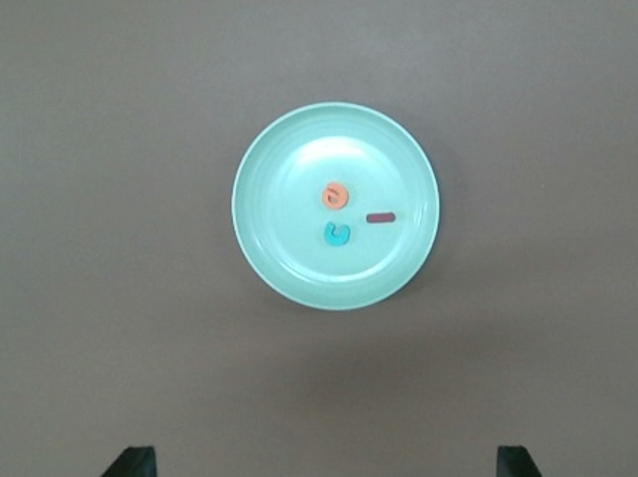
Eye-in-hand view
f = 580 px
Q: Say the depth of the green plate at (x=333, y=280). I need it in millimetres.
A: approximately 574 mm
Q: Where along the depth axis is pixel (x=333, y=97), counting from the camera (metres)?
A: approximately 0.56 m
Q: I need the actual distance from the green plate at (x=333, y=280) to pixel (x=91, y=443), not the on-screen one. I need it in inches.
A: approximately 13 in
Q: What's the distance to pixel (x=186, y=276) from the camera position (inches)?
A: approximately 24 in
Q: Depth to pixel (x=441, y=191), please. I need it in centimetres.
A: approximately 56 cm
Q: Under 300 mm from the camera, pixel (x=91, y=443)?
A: no
